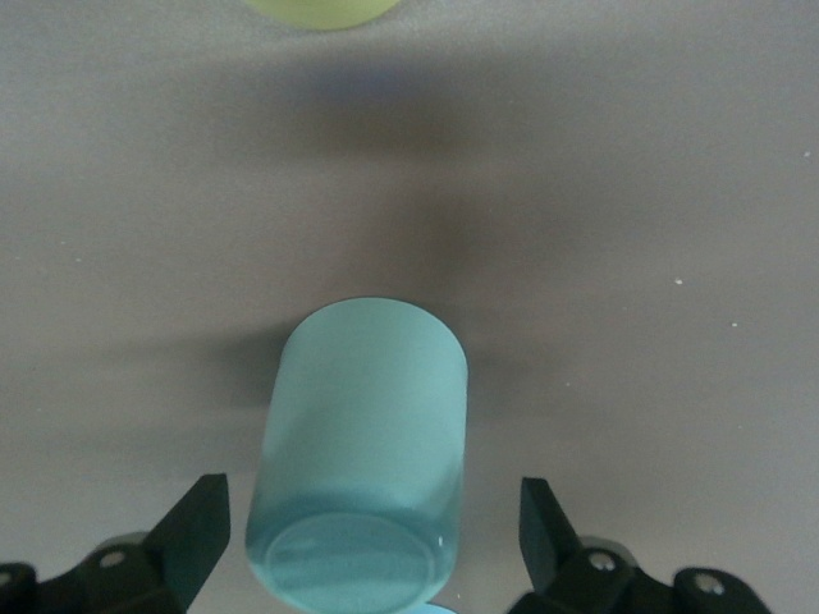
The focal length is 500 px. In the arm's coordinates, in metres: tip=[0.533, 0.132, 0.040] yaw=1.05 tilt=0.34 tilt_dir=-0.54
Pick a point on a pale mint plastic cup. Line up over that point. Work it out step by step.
Pale mint plastic cup: at (364, 456)
Spot straight below the gripper: (380, 489)
Offset right in the image: about -0.002 m
Offset up in the image: about 0.037 m
Image right, in the arm's axes = (cos(yaw), sin(yaw)) = (cos(1.05), sin(1.05)) = (0.498, 0.867)
Image up, in the arm's axes = (-sin(yaw), cos(yaw)) = (-0.867, 0.498)
Move = offset right * image right + offset up * image up = -0.002 * (0.498, 0.867) + 0.037 * (-0.867, 0.498) = (-0.033, 0.017) m
Target = tip + move = (0.533, 0.132) + (-0.033, 0.017) = (0.500, 0.149) m
Length of the move = sqrt((-0.033)^2 + 0.017^2) = 0.037 m
Lined up before moving (within 0.02 m)? 0.037 >= 0.02, so no
